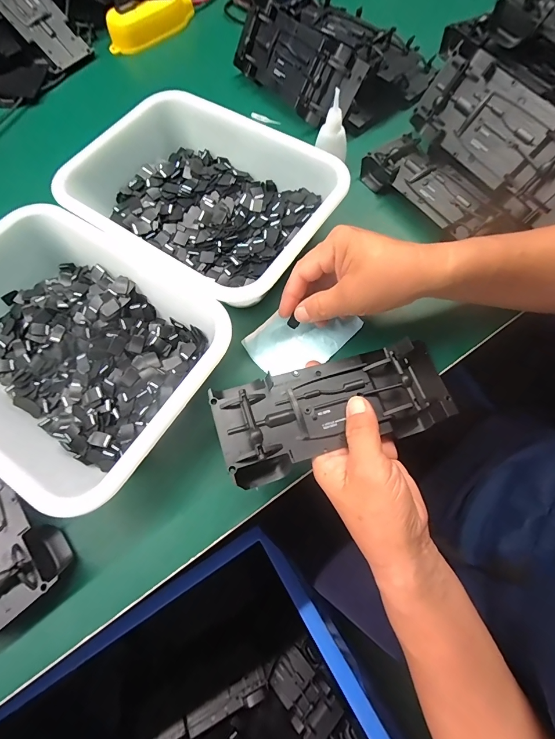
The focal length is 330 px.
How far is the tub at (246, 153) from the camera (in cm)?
33.4
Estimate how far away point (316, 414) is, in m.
0.246
